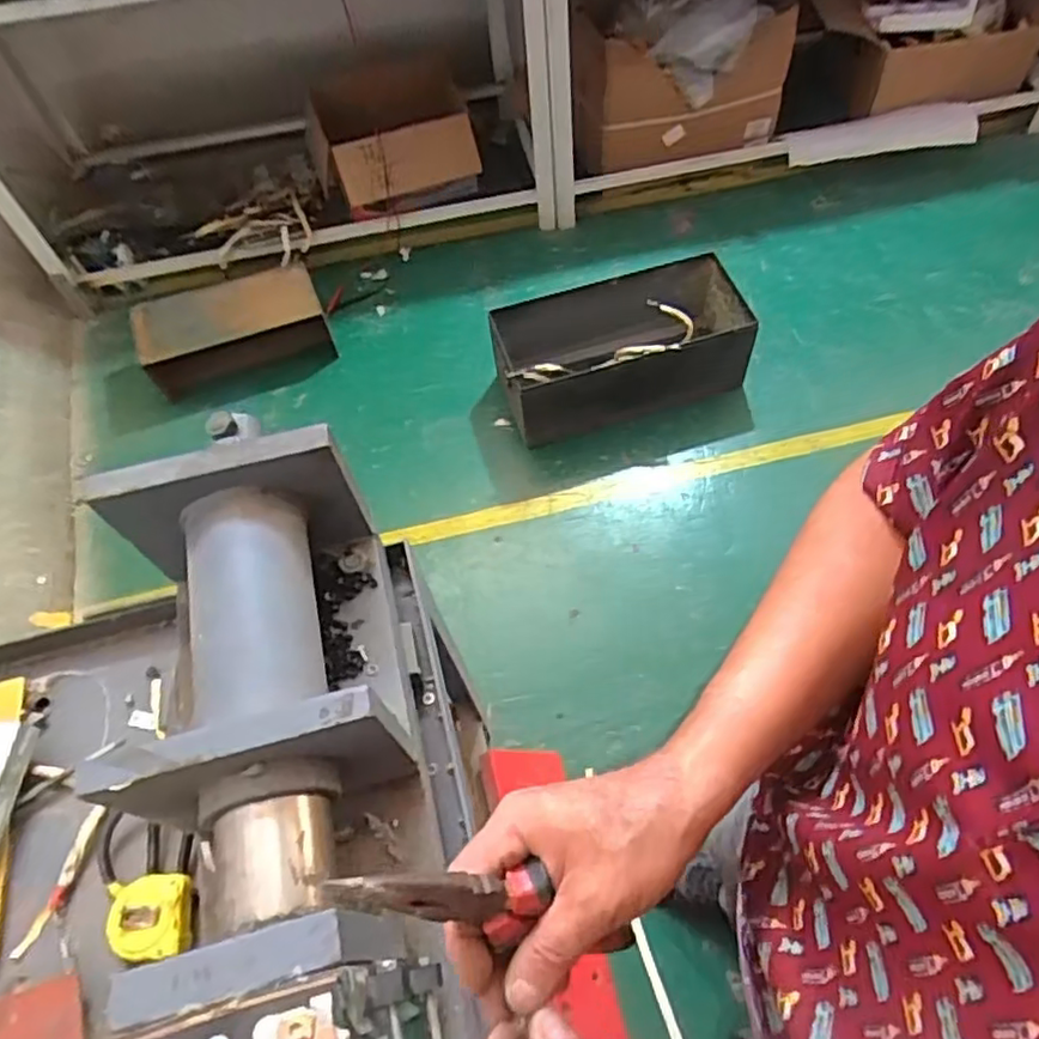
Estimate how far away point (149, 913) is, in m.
0.668
